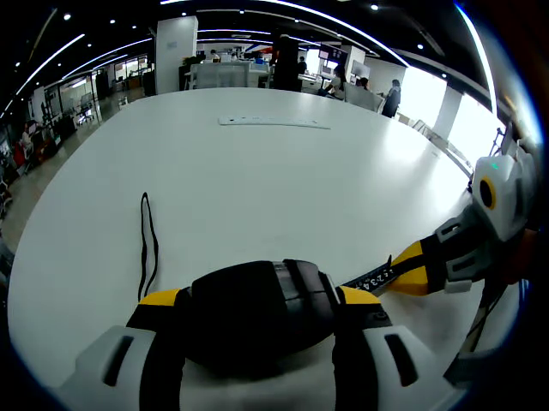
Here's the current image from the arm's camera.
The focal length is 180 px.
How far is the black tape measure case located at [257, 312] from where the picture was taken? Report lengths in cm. The estimated depth of the black tape measure case located at [257, 312] from the camera is 6 cm.
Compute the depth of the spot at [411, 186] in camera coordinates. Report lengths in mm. Looking through the camera, the spot at [411, 186] is about 312 mm away.
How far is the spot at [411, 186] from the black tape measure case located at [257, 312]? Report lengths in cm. In the real scene, the spot at [411, 186] and the black tape measure case located at [257, 312] are separated by 42 cm, point to point.
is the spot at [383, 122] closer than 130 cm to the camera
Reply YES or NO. YES
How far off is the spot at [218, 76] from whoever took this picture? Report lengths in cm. The spot at [218, 76] appears at a camera distance of 117 cm.
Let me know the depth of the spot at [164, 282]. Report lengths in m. Seen from the camera, the spot at [164, 282] lies at a depth of 0.13 m.
